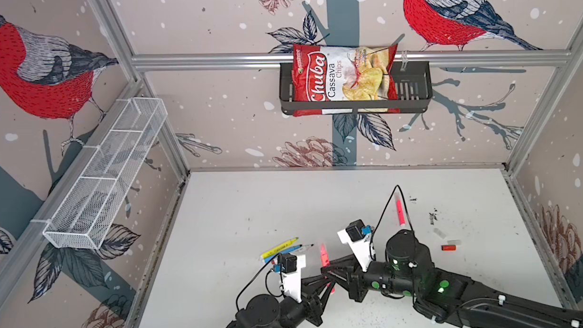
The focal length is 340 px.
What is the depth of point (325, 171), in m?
1.28
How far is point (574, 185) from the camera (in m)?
0.94
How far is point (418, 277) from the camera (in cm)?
58.2
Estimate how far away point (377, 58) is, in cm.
86.6
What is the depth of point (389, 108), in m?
0.92
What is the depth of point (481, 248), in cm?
101.7
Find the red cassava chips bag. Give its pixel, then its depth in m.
(319, 72), 0.891 m
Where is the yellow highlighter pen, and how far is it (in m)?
(286, 243), 1.024 m
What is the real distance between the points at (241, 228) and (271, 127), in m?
0.35
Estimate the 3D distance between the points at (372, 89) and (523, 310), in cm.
61.4
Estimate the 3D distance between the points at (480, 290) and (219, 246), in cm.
74.1
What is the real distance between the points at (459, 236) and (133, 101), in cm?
100.2
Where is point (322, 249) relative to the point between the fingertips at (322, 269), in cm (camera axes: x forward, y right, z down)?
-2.5, 0.1, -4.6
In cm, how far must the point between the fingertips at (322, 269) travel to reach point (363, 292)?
10.4
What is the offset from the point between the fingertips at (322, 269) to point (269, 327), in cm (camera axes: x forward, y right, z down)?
-16.6, -8.4, 6.0
